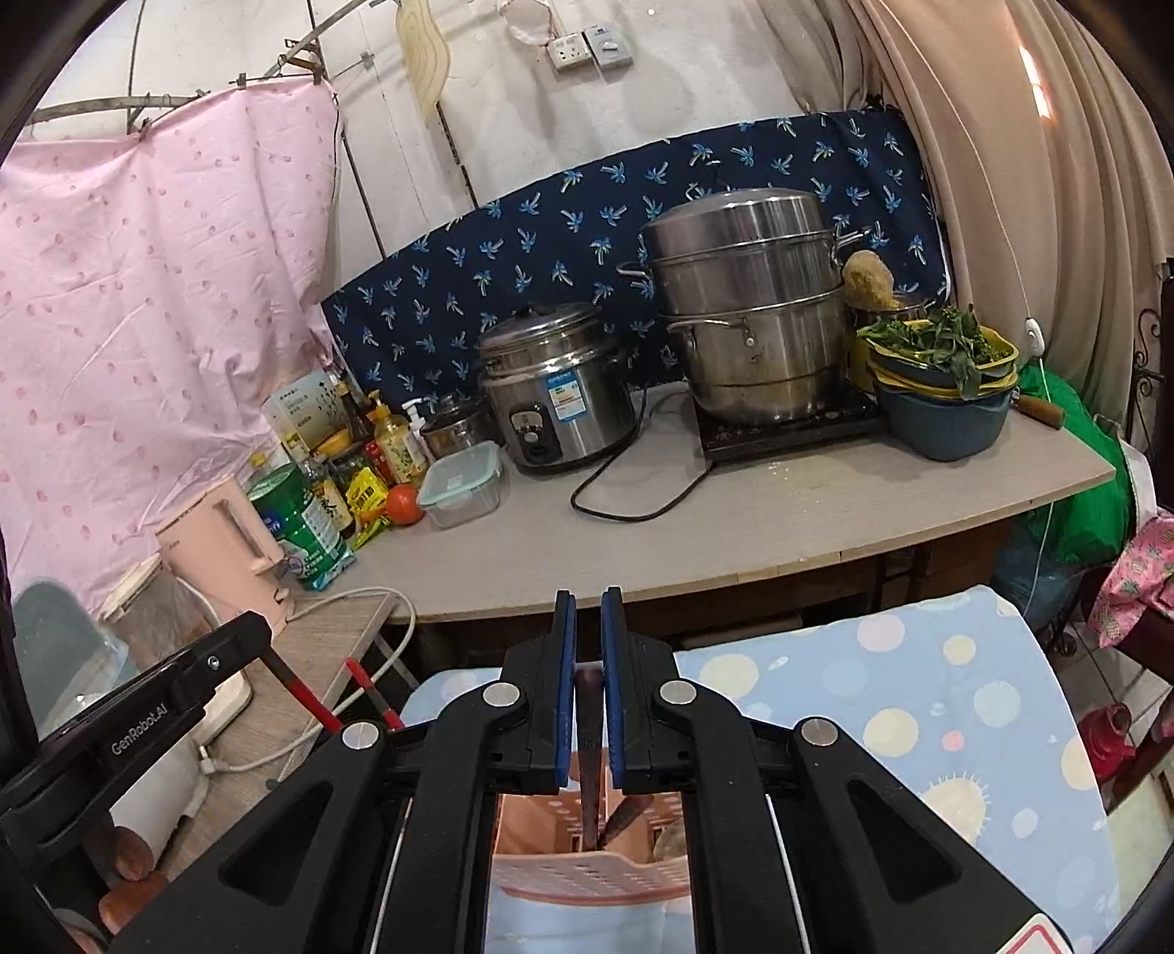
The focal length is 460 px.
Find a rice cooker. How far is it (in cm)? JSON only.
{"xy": [556, 372], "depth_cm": 69.0}
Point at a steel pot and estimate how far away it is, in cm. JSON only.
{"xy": [756, 365], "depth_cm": 55.1}
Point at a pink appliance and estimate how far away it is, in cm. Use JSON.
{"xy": [218, 544], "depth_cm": 48.8}
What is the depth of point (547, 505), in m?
0.70
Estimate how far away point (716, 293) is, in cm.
52.4
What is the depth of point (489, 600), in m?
0.54
